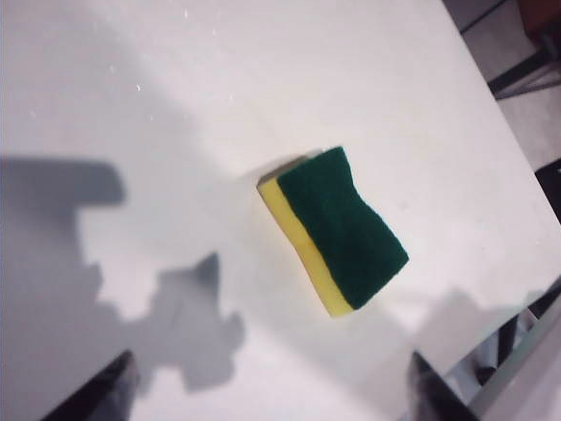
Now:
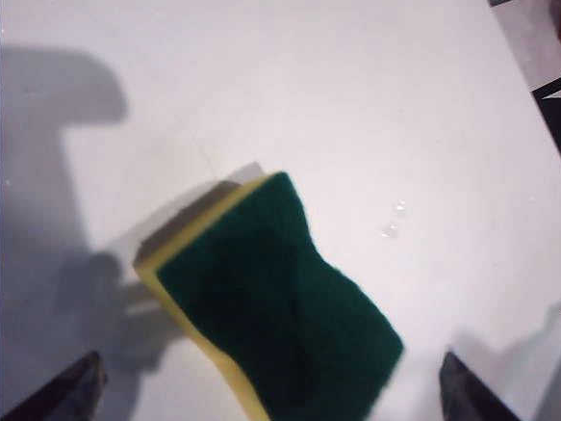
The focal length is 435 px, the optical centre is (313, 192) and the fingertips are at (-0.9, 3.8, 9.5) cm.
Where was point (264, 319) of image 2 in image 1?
[326, 218]
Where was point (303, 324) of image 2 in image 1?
[347, 227]
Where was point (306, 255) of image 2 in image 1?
[350, 192]
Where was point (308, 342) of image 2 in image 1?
[350, 237]
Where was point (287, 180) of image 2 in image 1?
[342, 151]
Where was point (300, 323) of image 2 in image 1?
[346, 226]
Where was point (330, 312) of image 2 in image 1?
[363, 226]
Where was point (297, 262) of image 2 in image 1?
[346, 195]
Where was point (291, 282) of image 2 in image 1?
[341, 204]
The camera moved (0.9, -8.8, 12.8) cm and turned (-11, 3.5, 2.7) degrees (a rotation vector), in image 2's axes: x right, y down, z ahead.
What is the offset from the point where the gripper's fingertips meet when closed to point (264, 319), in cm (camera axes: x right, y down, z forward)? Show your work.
Match in image 1: (326, 218)
Lens distortion: small
Without the rotation = (326, 218) rotated by (11, -3.5, -2.7) degrees = (299, 134)
Parallax in y = 134 − 319 = -185 px
Pixels from centre = 134 − 192 = -58 px
Depth = (focal length × move down − pixels from centre × move ahead) / parallax = (435 × (-8.8) − (-58) × 12.8) / (-185) = (-3828 − (-742.4)) / (-185) = -3085.6 / (-185) = 16.7 cm
Right of the camera = (x − centre x) × depth / focal length = (264 − 313) × 16.7 / 435 = -1.9 cm
Down from the camera = (y − centre y) × depth / focal length = (319 − 192) × 16.7 / 435 = 4.9 cm
Offset = (right, down, depth) − fingertips = (-1.9, 4.9, 16.7) − (-0.9, 3.8, 9.5) = (-1.0, 1.1, 7.2) cm
Between the fingers? no
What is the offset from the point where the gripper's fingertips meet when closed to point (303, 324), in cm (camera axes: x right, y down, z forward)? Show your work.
Match in image 1: (347, 227)
Lens distortion: small
Without the rotation = (347, 227) rotated by (11, -3.5, -2.7) degrees = (320, 142)
Parallax in y = 142 − 324 = -182 px
Pixels from centre = 142 − 192 = -50 px
Depth = (focal length × move down − pixels from centre × move ahead) / parallax = (435 × (-8.8) − (-50) × 12.8) / (-182) = (-3828 − (-640)) / (-182) = -3188 / (-182) = 17.5 cm
Right of the camera = (x − centre x) × depth / focal length = (303 − 313) × 17.5 / 435 = -0.4 cm
Down from the camera = (y − centre y) × depth / focal length = (324 − 192) × 17.5 / 435 = 5.3 cm
Offset = (right, down, depth) − fingertips = (-0.4, 5.3, 17.5) − (-0.9, 3.8, 9.5) = (0.5, 1.5, 8.0) cm
Between the fingers? no
